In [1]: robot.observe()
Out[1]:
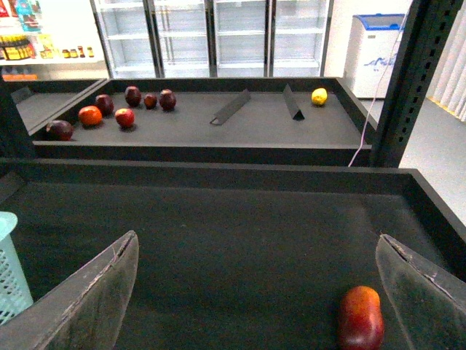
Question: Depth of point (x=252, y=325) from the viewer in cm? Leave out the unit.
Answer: 48.6

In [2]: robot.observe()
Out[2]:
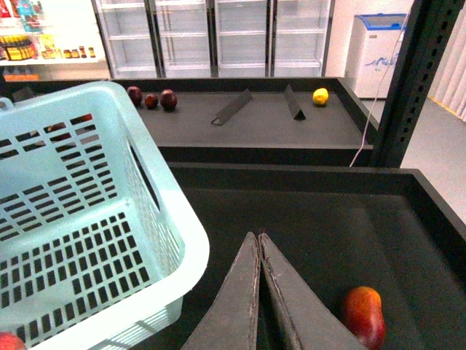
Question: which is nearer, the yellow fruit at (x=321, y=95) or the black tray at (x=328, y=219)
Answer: black tray

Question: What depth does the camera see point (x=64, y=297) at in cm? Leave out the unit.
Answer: 36.2

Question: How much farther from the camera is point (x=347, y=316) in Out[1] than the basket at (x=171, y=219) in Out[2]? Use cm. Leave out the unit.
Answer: 23.5

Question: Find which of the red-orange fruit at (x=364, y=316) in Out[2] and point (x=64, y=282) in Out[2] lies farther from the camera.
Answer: red-orange fruit at (x=364, y=316) in Out[2]

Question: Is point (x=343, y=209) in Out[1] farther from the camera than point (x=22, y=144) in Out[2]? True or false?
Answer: True.

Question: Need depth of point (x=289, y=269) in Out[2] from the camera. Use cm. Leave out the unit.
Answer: 7.8

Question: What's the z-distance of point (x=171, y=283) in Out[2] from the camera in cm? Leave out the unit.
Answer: 18.2

